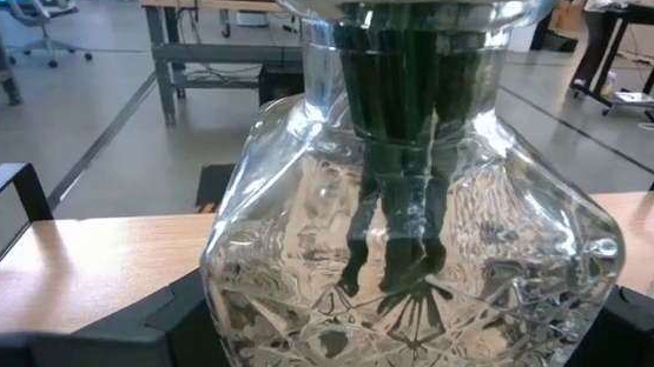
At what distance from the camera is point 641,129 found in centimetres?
316.5

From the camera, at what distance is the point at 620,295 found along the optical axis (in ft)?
0.219

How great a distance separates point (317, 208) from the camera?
0.062 metres

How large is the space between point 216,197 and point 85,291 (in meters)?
1.915

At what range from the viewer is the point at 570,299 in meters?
0.057

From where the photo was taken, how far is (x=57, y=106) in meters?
2.897

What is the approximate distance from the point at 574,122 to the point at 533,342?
3.869m

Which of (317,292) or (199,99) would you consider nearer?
(317,292)

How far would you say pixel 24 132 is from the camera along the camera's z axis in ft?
8.212

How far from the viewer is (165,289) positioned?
74 millimetres

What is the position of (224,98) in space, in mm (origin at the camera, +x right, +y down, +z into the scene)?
(-851, -714, 3246)

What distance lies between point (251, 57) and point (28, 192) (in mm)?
2548

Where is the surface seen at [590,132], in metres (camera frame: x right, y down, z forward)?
(2.227, -0.433, 3.084)

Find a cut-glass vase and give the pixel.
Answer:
(403,244)

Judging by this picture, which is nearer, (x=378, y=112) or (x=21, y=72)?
(x=378, y=112)

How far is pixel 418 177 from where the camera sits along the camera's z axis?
62 millimetres

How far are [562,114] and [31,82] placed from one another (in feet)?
15.181

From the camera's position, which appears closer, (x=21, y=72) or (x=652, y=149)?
(x=652, y=149)
